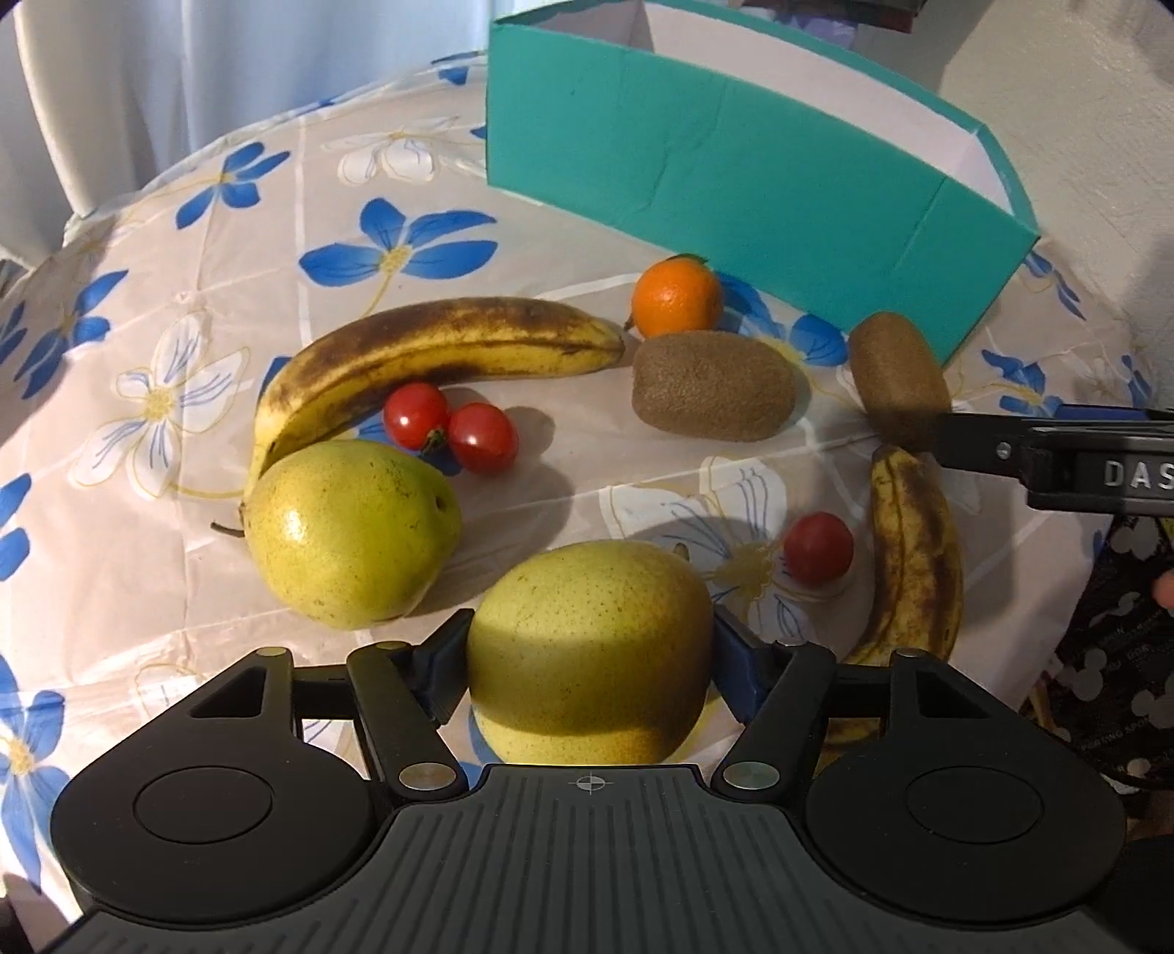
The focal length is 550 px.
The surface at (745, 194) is 5.1 centimetres above the table.
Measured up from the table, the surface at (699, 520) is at 0.0 centimetres.
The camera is 18.7 centimetres above the table.
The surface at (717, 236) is 2.1 centimetres above the table.
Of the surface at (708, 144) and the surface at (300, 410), the surface at (300, 410) is lower.
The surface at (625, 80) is 9.1 centimetres above the table.
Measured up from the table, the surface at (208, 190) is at 0.0 centimetres.
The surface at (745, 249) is 2.0 centimetres above the table.
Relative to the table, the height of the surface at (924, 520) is 3.2 centimetres.
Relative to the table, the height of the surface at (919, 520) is 3.1 centimetres.
